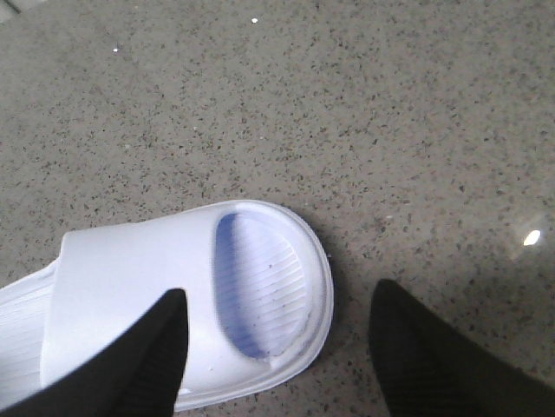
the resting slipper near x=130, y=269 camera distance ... 19.7cm
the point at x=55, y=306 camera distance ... 18.7cm
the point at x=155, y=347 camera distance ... 8.5cm
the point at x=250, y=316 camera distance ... 19.7cm
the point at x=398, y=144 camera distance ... 23.2cm
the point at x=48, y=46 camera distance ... 42.9cm
